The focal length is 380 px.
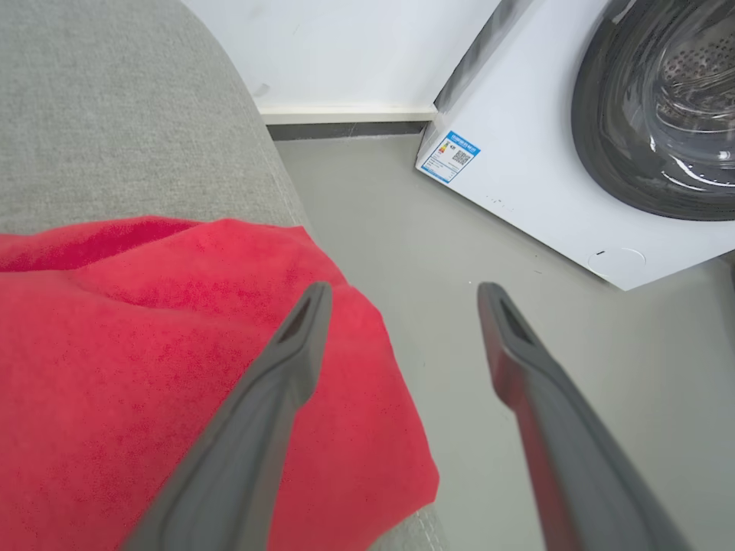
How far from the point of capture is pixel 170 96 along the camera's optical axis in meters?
0.215

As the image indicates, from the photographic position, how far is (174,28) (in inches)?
9.74

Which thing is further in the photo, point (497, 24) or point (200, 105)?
point (497, 24)

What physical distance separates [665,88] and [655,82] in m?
0.019

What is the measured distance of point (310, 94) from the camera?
0.585 metres

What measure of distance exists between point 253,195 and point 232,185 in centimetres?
1.2

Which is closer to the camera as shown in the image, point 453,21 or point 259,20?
point 259,20

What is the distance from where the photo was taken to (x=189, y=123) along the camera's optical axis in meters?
0.212

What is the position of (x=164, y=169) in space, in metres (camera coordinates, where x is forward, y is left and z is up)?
(0.191, 0.099, 0.053)

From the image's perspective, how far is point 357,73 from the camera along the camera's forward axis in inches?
23.07

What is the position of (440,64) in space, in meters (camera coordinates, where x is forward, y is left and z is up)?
(0.638, -0.128, 0.371)

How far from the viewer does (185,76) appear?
22.9cm

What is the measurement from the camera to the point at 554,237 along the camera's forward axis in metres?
0.742

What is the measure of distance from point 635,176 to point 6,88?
70.6 cm

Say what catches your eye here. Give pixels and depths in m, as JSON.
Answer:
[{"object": "cushion", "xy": [64, 115], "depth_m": 0.179}]

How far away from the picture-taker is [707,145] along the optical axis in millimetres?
501

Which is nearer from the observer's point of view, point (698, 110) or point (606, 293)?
point (698, 110)

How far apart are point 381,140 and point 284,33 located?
11.21 inches
